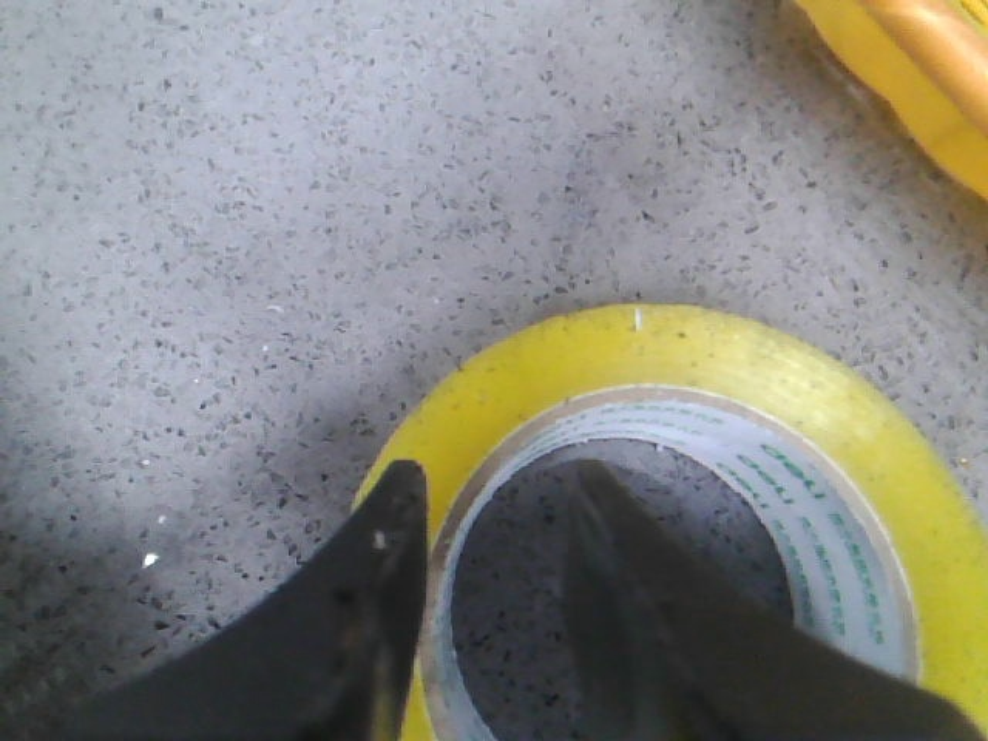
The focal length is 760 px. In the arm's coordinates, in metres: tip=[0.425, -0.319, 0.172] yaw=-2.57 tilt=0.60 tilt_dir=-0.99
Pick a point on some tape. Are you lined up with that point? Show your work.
Tape: pixel (880, 539)
Spot straight below the gripper: (485, 547)
Error right in the picture ≈ 0.066 m
Error up in the picture ≈ 0.004 m
Picture right, in the arm's axes = (cos(yaw), sin(yaw)) = (cos(-2.57), sin(-2.57)) = (-0.841, -0.541)
Picture up, in the arm's axes = (-sin(yaw), cos(yaw)) = (0.541, -0.841)
Move = error right × picture right + error up × picture up = 0.066 × (-0.841, -0.541) + 0.004 × (0.541, -0.841) = (-0.053, -0.039) m
Goal = tip + move = (0.425, -0.319) + (-0.053, -0.039) = (0.372, -0.358) m
Distance to move = √((-0.053)² + (-0.039)²) = 0.066 m
Lined up (within 0.02 m)? 0.066 ≥ 0.02, so no
